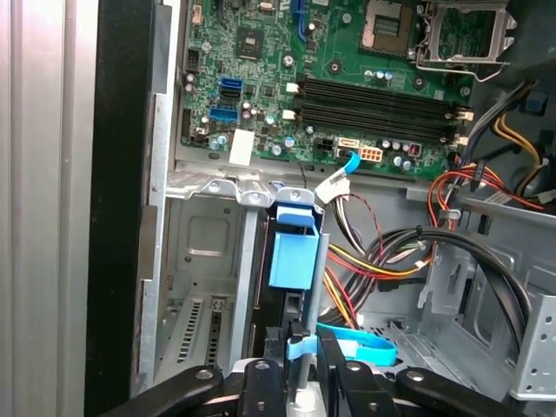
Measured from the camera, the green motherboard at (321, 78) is 287mm away.
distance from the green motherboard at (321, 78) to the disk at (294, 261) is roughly 186mm
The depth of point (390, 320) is 353mm.
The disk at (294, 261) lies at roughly 163mm from the camera.
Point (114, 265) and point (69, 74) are 227mm apart.
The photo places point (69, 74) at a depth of 283mm.
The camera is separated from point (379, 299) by 347mm.
